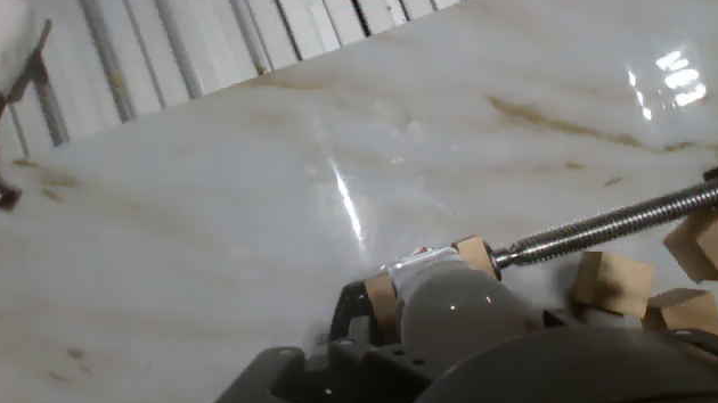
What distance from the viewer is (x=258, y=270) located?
0.310m

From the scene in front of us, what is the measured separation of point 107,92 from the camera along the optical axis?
31.9 centimetres

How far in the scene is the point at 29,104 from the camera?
317 mm

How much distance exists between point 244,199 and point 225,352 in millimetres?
91

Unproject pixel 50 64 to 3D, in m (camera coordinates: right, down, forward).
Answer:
(-0.189, -0.084, 0.320)

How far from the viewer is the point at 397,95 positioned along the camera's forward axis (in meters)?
0.320

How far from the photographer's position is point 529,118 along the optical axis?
0.318 meters

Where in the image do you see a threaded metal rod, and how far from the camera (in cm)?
(611, 224), 31.1 cm

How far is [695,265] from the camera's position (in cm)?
30.5

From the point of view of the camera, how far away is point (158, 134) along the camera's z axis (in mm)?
317

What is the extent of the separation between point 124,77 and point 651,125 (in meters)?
0.325

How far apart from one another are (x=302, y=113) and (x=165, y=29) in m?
0.100

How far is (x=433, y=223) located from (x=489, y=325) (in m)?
0.131

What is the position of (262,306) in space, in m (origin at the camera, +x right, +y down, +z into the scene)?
(-0.057, 0.063, 0.308)

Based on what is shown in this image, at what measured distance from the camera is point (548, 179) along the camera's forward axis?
31.4 centimetres
